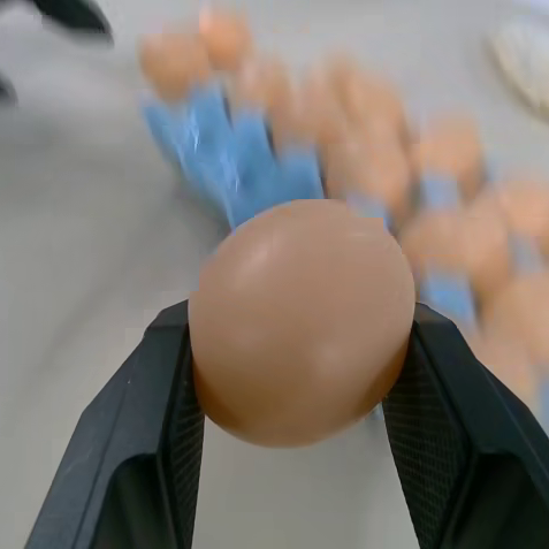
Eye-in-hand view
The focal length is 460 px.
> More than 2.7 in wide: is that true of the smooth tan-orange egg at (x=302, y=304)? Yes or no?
No
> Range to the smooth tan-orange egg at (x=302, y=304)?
About 2.7 in from the camera.
